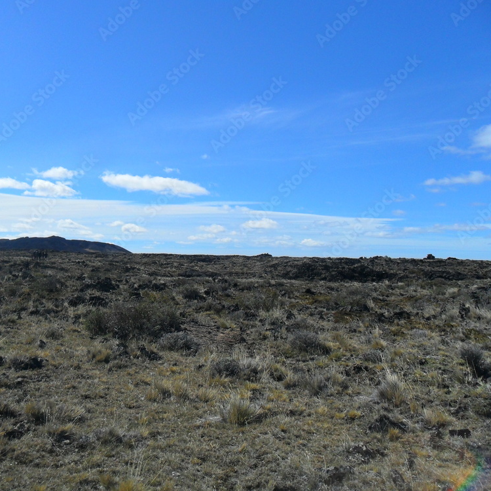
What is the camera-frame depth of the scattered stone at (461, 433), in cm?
540.6
